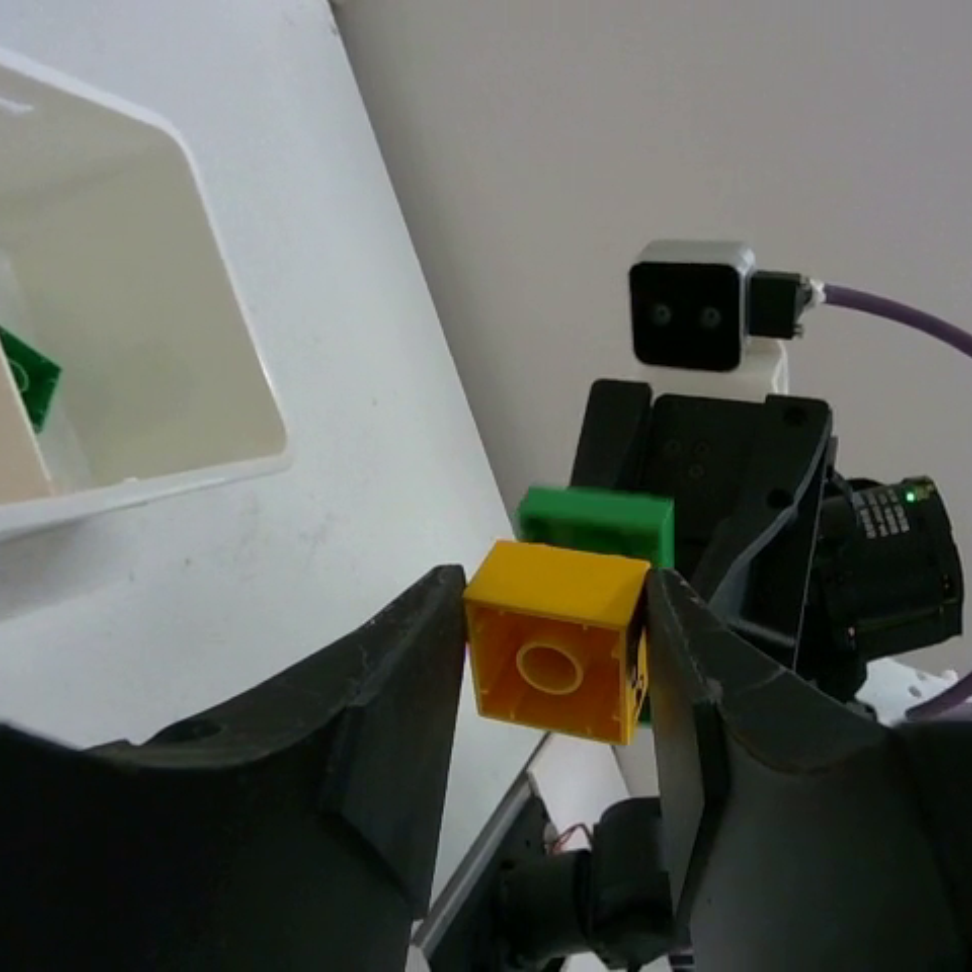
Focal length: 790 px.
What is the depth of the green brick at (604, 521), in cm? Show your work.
Actual size ≈ 3.6 cm
Edges: (520, 505), (673, 535)
Apparent size = sqrt((673 - 520)^2 + (535 - 505)^2) = 156 px
Distance from the camera = focal length * actual size / apparent size = 790 * 3.6 / 156 = 18.2 cm
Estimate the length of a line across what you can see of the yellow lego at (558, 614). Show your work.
Actual size ≈ 3.5 cm
Edges: (542, 728), (568, 550)
Apparent size = sqrt((568 - 542)^2 + (728 - 550)^2) = 180 px
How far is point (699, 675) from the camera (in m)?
0.091
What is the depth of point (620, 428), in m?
0.262
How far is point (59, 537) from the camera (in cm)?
30.9
